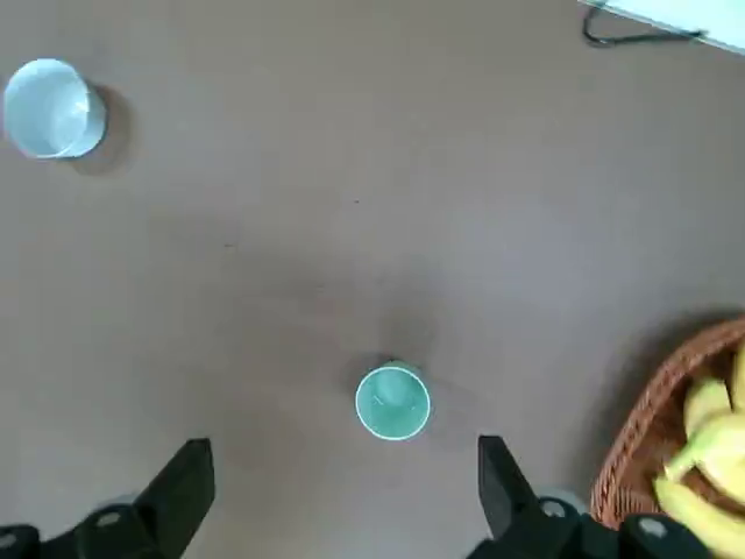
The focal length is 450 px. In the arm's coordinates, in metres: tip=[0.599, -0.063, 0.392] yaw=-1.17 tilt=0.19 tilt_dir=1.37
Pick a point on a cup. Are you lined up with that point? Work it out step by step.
Cup: at (394, 403)
Going straight down, the gripper lands at: (418, 323)
Error right in the picture ~ -0.027 m
Error up in the picture ~ -0.093 m
Picture right, in the arm's axes = (cos(yaw), sin(yaw)) = (cos(-1.17), sin(-1.17)) = (0.390, -0.921)
Picture up, in the arm's axes = (-sin(yaw), cos(yaw)) = (0.921, 0.390)
Move = error right * picture right + error up * picture up = -0.027 * (0.390, -0.921) + (-0.093) * (0.921, 0.390) = (-0.096, -0.011) m
New position = tip + move = (0.599, -0.063) + (-0.096, -0.011) = (0.503, -0.074) m
Length of the move = sqrt((-0.096)**2 + (-0.011)**2) = 0.097 m
Lined up (within 0.02 m)? 0.097 >= 0.02, so no
